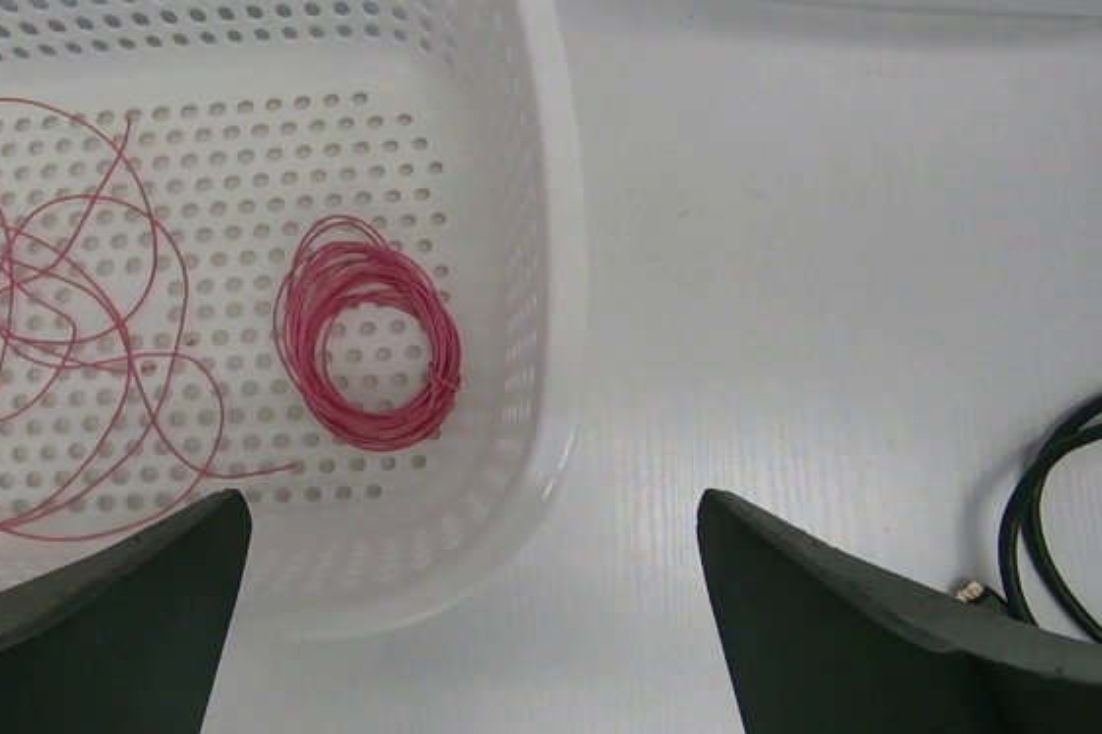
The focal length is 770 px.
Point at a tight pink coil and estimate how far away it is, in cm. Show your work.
Pixel: (340, 275)
Endpoints: (305, 236), (427, 438)
Apparent size = √((427 − 305)² + (438 − 236)²) = 236 px
Actual size ≈ 9.5 cm
Distance from the camera = focal length × actual size / apparent size = 770 × 9.5 / 236 = 31.0 cm
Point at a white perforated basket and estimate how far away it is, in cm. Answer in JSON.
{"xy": [380, 79], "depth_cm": 31.3}
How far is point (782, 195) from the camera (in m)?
0.305
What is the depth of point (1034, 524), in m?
0.284
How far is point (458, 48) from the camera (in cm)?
28.4
